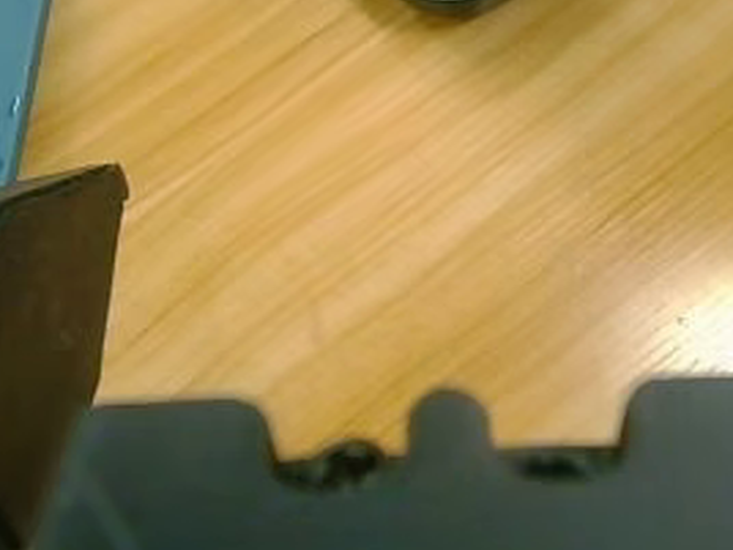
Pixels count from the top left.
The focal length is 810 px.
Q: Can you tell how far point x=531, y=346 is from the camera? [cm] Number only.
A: 31.2
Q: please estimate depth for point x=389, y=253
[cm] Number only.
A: 32.4
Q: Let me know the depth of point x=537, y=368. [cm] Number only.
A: 31.0
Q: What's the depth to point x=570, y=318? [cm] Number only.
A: 31.3
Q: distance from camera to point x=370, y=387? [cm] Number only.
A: 31.3
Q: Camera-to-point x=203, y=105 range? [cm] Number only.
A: 34.5
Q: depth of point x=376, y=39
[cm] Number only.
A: 34.6
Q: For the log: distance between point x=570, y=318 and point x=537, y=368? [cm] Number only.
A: 2.3
